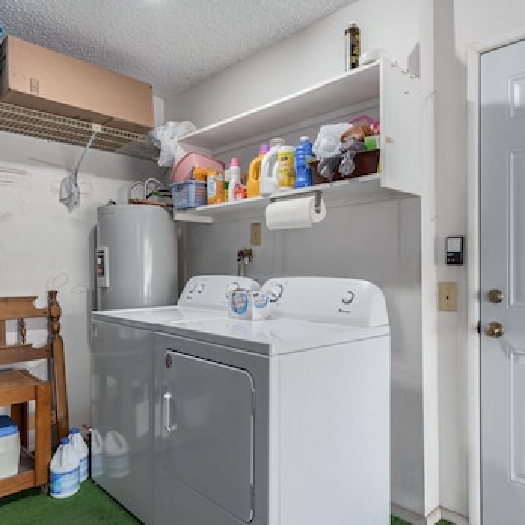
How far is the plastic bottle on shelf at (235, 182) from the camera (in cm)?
228.9
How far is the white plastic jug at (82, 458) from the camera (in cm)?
235.5
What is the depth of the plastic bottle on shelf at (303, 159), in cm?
191.4
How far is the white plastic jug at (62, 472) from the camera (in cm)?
222.5
